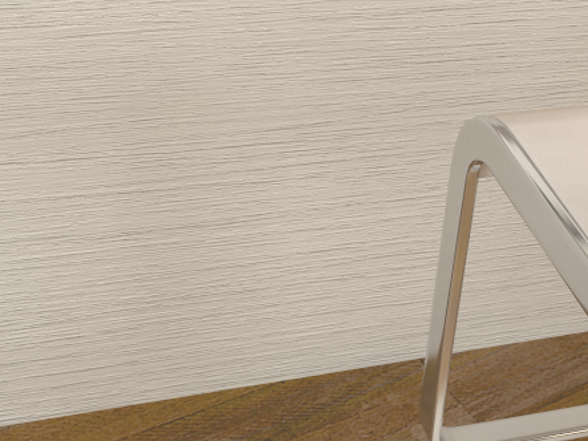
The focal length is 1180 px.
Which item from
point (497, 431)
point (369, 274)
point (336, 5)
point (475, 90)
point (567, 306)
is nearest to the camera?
point (497, 431)

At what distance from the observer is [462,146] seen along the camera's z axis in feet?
3.48

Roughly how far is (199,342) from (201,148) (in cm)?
33

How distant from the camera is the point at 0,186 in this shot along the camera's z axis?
4.87 feet

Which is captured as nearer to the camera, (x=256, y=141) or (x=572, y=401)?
(x=256, y=141)

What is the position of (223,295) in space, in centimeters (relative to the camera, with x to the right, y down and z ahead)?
(-10, 11, 167)

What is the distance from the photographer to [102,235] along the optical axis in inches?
61.5

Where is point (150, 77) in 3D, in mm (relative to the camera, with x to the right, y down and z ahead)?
(-170, -170, 1450)

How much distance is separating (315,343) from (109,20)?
0.61 metres

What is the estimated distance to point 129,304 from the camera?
1640 millimetres

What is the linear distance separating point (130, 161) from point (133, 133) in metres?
0.04

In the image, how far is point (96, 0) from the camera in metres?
1.38

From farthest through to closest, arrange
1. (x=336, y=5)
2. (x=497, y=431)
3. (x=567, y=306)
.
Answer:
(x=567, y=306) → (x=336, y=5) → (x=497, y=431)

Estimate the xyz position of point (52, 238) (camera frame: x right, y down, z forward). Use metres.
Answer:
(-0.31, 0.02, 1.55)

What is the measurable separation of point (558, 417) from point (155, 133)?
0.60 metres

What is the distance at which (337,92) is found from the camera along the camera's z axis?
1.53m

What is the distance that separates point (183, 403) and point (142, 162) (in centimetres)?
42

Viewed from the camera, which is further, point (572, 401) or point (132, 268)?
point (572, 401)

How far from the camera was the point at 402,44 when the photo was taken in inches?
59.4

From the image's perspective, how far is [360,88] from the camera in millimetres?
1531

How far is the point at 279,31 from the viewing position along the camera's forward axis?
1456mm

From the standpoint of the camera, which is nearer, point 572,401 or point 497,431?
point 497,431

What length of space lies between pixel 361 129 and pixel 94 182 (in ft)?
1.15
